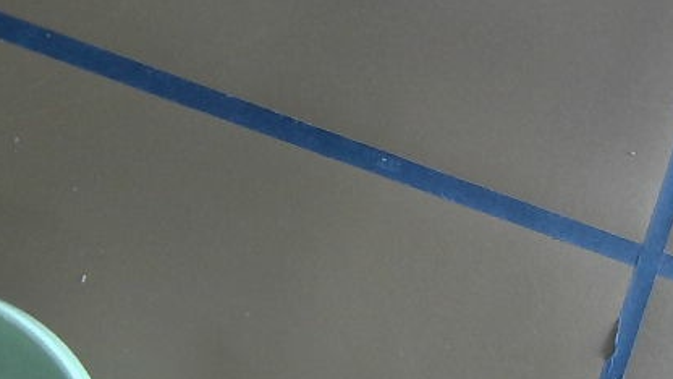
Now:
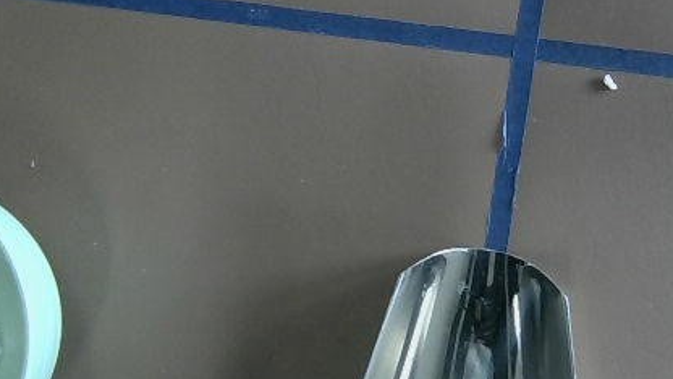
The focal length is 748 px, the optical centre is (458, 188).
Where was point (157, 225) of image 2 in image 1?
[224, 376]
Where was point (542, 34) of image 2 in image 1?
[668, 249]
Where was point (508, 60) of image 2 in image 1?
[631, 268]
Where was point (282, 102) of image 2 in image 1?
[395, 265]
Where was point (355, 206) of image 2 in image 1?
out of view
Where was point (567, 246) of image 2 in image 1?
out of view
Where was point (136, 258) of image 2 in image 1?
out of view
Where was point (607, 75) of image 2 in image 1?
out of view
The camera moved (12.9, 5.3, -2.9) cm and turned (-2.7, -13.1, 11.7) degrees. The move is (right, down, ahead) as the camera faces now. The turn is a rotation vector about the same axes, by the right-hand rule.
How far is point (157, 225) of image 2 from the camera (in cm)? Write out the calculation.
Same point in image 1: (224, 376)
Lens distortion: small
Corrected for the turn = (224, 376) rotated by (2.7, 13.1, -11.7) degrees = (439, 357)
Disparity in x = 439 - 157 = 282 px
Pixels from centre = 439 - 458 = -19 px
Depth = (focal length * move right - pixels from centre * move ahead) / disparity = (748 * 12.9 - (-19) * (-2.9)) / 282 = (9649.2 - 55.1) / 282 = 9594.1 / 282 = 34.0 cm
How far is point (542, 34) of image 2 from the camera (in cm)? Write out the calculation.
Same point in image 1: (668, 249)
Lens distortion: small
Corrected for the turn = (668, 249) rotated by (2.7, 13.1, -11.7) degrees = (873, 151)
Disparity in x = 873 - 542 = 331 px
Pixels from centre = 873 - 458 = 415 px
Depth = (focal length * move right - pixels from centre * move ahead) / disparity = (748 * 12.9 - 415 * (-2.9)) / 331 = (9649.2 - (-1203.5)) / 331 = 10852.7 / 331 = 32.8 cm
